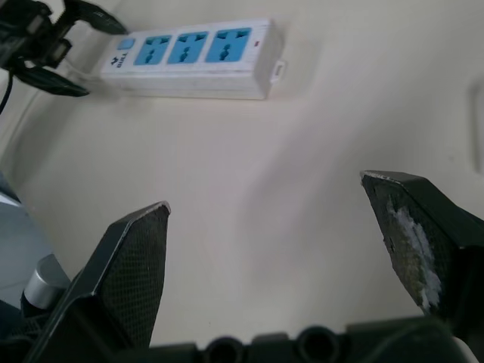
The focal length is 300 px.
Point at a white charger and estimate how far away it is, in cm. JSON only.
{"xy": [229, 60], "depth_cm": 23.5}
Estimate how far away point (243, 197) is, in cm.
21.8
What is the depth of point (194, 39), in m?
0.259
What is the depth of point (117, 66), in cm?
29.5
